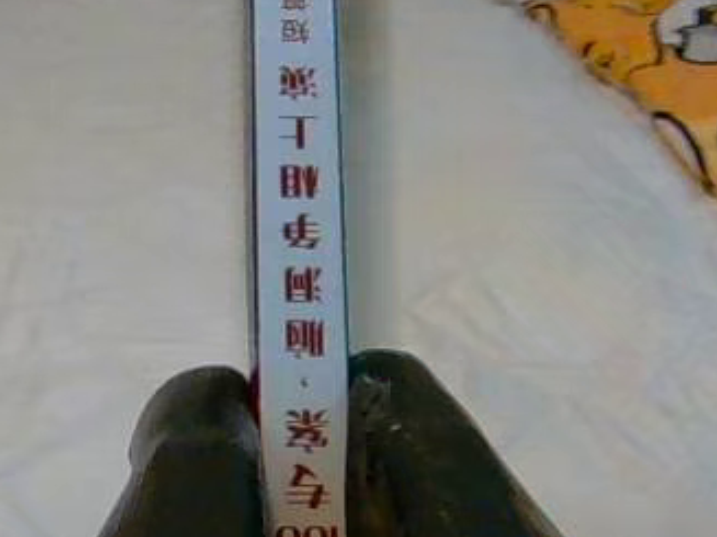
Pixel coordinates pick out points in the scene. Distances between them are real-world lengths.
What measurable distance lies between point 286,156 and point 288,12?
0.051 ft

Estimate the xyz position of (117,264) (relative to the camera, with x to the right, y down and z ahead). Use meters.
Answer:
(-0.141, -0.002, 0.509)

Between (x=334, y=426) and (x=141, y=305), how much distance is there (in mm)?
402

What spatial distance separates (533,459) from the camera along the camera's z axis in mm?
374

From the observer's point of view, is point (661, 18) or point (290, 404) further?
point (661, 18)

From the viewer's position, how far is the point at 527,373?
0.420m

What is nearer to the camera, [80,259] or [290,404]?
[290,404]

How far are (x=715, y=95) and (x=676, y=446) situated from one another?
1.193ft

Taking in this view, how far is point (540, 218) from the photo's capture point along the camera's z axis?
55.1 centimetres

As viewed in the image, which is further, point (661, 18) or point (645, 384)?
point (661, 18)

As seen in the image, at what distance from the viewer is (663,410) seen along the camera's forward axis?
40.0 cm

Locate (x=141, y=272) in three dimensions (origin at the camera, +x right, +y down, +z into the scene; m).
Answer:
(-0.124, 0.003, 0.499)

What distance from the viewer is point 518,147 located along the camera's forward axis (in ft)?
2.109

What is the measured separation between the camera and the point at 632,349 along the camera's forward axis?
0.436 metres

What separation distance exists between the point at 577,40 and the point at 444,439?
31.56 inches

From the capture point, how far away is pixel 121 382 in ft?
1.352

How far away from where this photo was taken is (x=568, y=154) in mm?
632

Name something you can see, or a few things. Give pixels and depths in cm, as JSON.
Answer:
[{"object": "thin book", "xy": [297, 237], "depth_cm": 8.7}]
